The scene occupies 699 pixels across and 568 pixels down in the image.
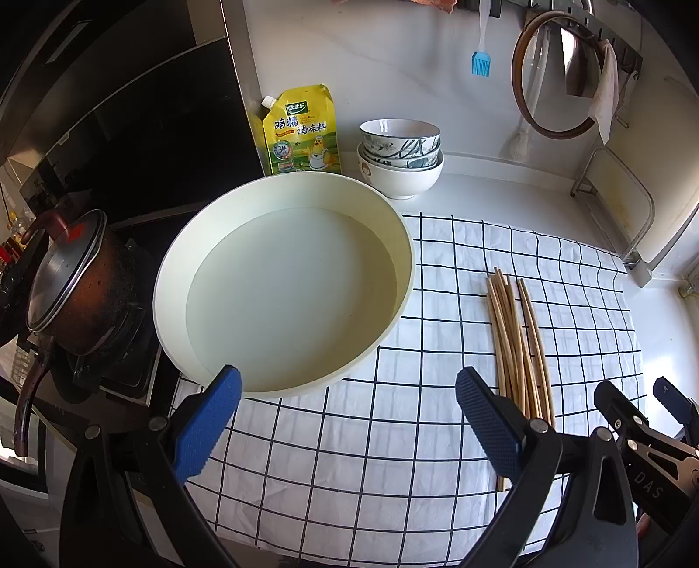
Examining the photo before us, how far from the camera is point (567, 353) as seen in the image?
258 mm

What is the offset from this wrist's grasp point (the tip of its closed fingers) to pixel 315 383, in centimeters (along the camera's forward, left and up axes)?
(5.7, 2.5, -3.2)

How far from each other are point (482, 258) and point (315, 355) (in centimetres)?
25.8

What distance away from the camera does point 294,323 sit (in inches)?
10.89

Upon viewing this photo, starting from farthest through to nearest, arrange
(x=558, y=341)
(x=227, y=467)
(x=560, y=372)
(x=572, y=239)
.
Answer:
(x=572, y=239)
(x=558, y=341)
(x=560, y=372)
(x=227, y=467)

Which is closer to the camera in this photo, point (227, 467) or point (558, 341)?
point (227, 467)

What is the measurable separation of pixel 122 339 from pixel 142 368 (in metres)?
0.050

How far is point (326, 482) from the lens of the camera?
20.9 cm

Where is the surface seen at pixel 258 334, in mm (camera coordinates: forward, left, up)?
(271, 96, -44)

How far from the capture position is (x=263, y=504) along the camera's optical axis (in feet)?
0.638

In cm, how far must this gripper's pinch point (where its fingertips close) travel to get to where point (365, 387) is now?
14.6

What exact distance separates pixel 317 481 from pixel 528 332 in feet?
0.972

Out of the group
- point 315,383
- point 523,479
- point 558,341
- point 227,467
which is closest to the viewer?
point 523,479

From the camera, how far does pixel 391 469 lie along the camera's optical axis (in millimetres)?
214

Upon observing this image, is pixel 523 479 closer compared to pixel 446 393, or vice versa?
pixel 523 479

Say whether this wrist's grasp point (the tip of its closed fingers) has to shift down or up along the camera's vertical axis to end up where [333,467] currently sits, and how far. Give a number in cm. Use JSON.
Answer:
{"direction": "down", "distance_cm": 13.2}

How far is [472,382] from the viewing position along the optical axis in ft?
0.309

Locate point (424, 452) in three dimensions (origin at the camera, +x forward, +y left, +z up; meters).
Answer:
(0.221, -0.074, -0.156)

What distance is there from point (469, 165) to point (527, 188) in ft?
0.465

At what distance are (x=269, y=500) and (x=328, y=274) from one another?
0.258 m

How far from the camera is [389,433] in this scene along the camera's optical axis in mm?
235

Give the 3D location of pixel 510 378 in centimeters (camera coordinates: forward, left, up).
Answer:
(24.7, -17.8, -9.5)

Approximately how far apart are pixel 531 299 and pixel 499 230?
0.112 metres

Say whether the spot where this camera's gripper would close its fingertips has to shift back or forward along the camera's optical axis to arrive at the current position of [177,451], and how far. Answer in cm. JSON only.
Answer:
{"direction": "back", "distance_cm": 7.5}

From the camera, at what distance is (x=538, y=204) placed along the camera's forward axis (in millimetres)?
416

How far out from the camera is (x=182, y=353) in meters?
0.230

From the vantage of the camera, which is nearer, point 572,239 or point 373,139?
point 373,139
